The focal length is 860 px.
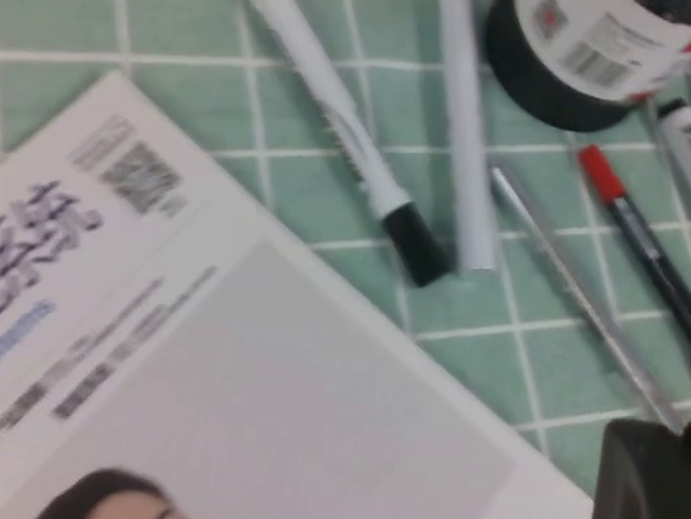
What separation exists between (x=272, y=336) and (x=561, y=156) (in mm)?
152

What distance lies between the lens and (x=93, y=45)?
0.32 metres

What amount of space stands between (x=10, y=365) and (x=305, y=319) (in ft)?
0.33

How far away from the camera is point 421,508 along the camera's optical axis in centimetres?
29.9

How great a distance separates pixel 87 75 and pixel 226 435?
140mm

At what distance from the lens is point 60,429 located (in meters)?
0.27

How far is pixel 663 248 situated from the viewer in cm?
37.2

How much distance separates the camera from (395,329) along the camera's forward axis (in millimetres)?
320

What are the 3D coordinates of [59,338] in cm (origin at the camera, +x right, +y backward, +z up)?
(-9.4, -28.3, -2.6)

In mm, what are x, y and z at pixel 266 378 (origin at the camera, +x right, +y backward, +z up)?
(-27, -299, -41)

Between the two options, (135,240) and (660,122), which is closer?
(135,240)

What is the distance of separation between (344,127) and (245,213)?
5.3cm

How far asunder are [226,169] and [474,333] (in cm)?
11.2

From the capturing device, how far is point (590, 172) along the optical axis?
36.9 centimetres

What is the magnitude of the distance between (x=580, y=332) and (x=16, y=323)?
20.9 centimetres

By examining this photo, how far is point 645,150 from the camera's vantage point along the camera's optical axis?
386mm

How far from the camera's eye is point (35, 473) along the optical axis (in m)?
0.27

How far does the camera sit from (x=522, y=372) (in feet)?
1.08

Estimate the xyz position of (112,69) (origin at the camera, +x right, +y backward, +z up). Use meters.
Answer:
(-0.086, -0.323, 0.070)

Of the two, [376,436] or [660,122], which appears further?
[660,122]
